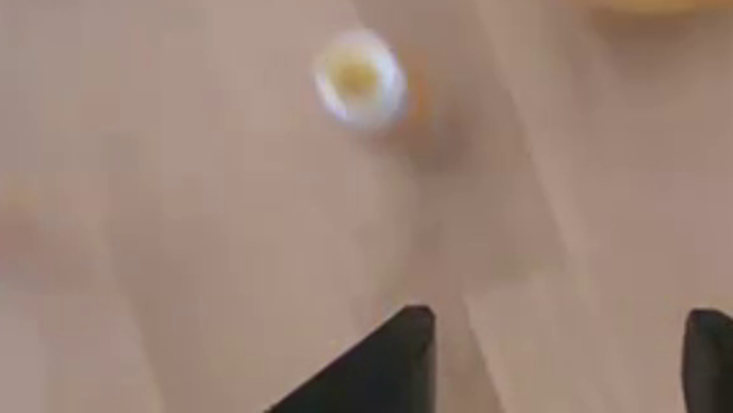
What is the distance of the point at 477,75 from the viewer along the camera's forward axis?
0.345 meters

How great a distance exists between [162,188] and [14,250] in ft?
0.249

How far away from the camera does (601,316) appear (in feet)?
1.066

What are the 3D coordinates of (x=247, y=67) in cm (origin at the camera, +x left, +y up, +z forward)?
(5.0, 6.0, 37.4)

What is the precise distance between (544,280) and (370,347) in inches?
9.83

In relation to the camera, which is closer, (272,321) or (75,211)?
(272,321)

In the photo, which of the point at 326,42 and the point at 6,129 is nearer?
the point at 326,42

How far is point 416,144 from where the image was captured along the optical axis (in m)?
0.350

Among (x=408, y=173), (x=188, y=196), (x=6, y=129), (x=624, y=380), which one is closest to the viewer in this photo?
(x=624, y=380)

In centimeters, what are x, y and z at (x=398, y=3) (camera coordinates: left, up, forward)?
(-1.5, 8.6, 35.7)

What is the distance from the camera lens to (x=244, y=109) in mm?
373

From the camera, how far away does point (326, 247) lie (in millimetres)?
359

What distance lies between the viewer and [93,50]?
0.395 meters

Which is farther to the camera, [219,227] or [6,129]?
[6,129]

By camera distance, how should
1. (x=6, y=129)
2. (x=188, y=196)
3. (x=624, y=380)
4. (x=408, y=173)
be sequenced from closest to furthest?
(x=624, y=380) < (x=408, y=173) < (x=188, y=196) < (x=6, y=129)

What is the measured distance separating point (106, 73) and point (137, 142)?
1.38 inches

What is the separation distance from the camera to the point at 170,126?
0.382m

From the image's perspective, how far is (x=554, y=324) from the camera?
330 mm

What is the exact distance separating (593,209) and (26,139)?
25.6cm

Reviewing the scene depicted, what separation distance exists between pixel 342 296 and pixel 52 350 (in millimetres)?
135

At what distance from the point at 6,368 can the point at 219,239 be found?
0.115 metres

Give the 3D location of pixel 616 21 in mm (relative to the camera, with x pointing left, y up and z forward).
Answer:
(-102, 76, 331)

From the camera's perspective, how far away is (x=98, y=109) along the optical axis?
0.392m
